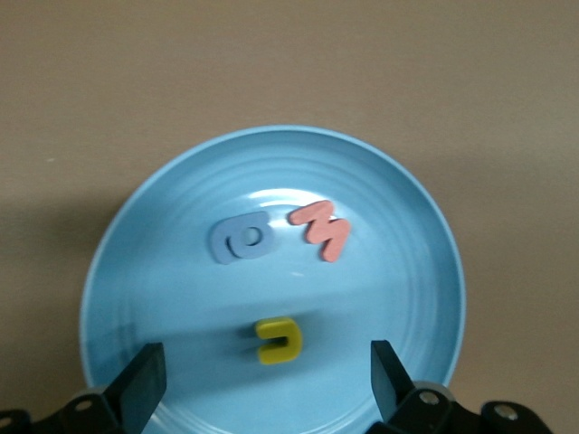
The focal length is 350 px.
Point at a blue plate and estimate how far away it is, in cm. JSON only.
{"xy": [270, 289], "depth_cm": 19.3}
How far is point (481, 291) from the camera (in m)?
0.228
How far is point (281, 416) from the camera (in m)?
0.196
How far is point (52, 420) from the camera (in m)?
0.100
